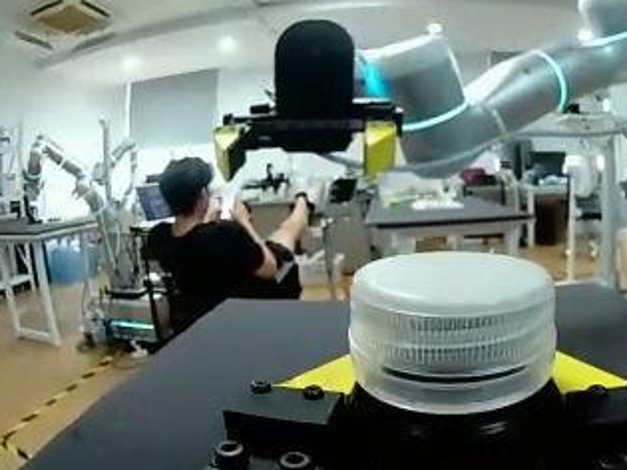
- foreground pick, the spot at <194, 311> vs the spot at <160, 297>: The spot at <194, 311>
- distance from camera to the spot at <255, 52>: 4.47 metres
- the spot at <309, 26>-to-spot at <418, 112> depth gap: 0.16 metres
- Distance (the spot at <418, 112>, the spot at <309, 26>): 0.21 metres
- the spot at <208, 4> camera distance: 3.45 metres
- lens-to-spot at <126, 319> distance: 2.85 metres
